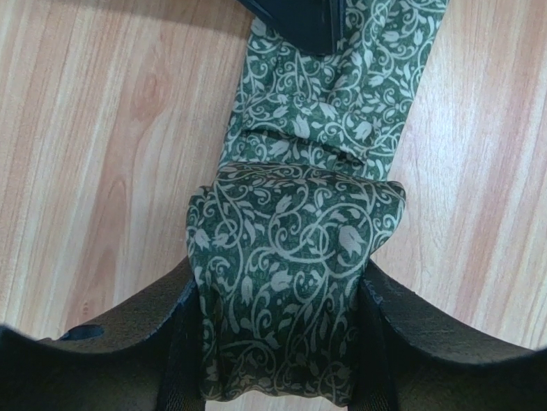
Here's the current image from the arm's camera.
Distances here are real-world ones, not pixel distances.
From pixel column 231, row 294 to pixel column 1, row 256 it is 12.1 cm.
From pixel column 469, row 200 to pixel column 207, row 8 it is 12.4 cm.
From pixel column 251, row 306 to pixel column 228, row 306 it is 0.5 cm.
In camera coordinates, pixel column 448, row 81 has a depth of 16.7 cm.
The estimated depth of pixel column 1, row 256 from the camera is 17.7 cm.
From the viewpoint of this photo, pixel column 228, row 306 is 10.2 cm away.
